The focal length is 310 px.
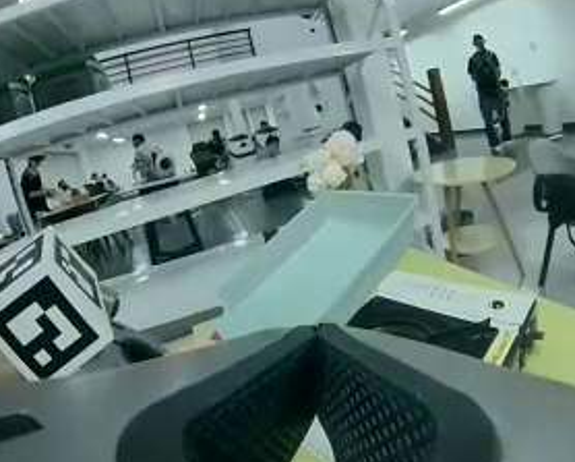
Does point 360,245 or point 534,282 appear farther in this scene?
point 534,282

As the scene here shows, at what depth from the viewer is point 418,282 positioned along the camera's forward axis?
0.52m

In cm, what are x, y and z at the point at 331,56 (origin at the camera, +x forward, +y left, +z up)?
(113.0, -17.4, 70.1)

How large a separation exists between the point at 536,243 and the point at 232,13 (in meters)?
2.39

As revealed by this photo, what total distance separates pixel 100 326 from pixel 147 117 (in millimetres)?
1549

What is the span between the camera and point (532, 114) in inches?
138.79

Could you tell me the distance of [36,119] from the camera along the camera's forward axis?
86.4cm

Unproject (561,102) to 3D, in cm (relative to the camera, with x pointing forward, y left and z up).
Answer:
(312.9, -377.6, 162.9)

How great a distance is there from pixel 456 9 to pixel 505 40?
3.493ft

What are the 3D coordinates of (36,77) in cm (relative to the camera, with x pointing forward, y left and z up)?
(93.7, 97.7, 53.4)

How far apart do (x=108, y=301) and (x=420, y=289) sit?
44.5 centimetres

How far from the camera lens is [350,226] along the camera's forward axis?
388 mm

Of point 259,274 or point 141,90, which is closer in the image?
point 259,274

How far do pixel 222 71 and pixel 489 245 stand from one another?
164.6cm

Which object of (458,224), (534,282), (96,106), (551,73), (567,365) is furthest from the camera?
(551,73)

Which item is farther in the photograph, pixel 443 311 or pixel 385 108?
pixel 385 108

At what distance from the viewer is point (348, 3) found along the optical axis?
1457 mm

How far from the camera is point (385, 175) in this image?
1.75m

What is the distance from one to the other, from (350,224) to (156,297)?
119.9cm

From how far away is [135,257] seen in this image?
354.5cm

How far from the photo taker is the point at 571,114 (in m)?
3.07

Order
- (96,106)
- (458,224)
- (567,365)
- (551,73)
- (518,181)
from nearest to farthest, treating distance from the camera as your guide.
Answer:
(567,365) → (96,106) → (458,224) → (518,181) → (551,73)

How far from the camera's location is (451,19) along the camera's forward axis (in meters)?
4.04
